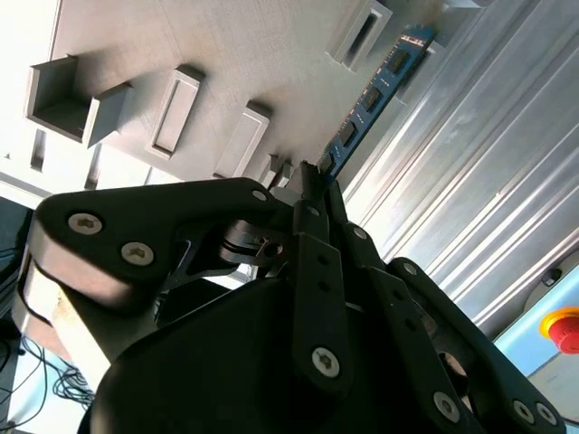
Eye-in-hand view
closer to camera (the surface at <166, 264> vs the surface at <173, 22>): surface at <166, 264>
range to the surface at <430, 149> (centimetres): 25.2
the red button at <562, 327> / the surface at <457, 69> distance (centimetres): 21.7
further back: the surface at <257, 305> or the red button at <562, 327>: red button at <562, 327>
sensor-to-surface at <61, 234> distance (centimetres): 7.1
